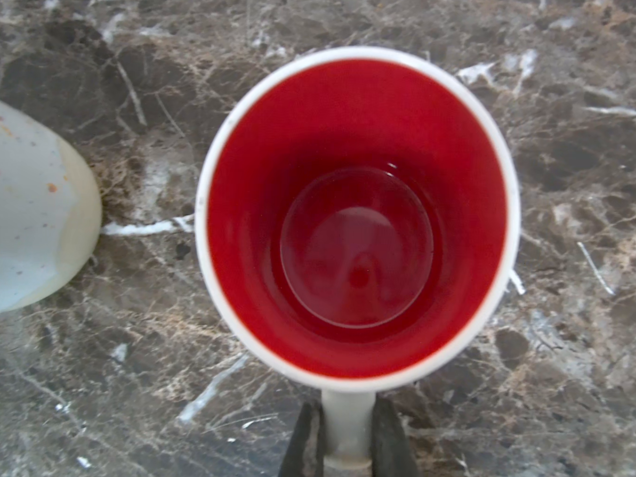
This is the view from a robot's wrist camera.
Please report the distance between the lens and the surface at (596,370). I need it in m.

Approximately 0.137 m

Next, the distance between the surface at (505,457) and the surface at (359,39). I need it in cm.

Approximately 21.3 cm

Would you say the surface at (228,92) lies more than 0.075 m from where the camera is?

Yes

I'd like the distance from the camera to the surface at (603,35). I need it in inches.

Approximately 6.3 in

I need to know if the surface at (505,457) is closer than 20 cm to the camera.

Yes

